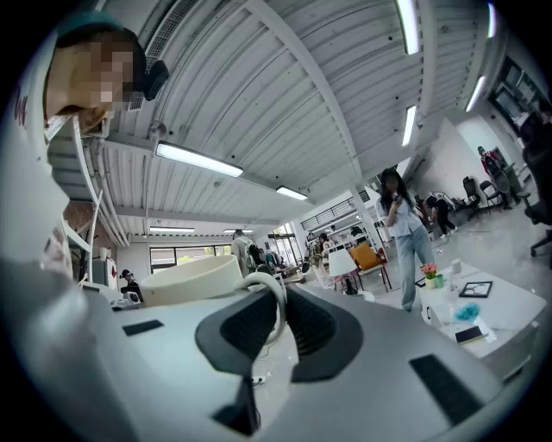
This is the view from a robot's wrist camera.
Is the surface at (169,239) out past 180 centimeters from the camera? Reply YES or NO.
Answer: YES
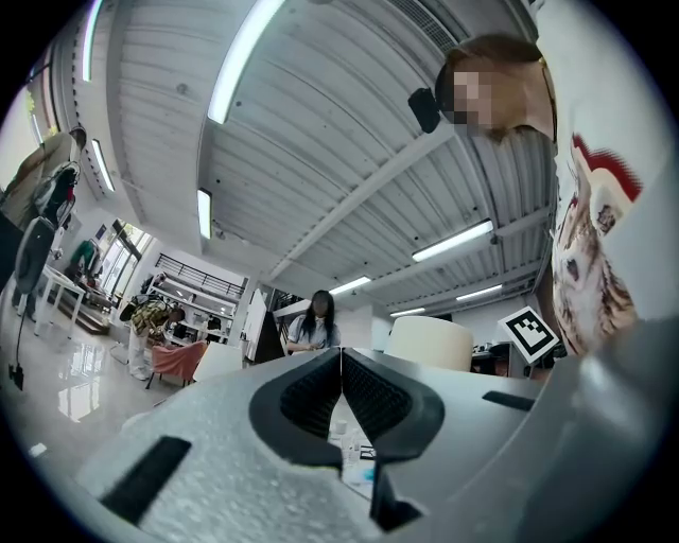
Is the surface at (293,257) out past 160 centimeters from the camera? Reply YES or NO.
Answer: YES
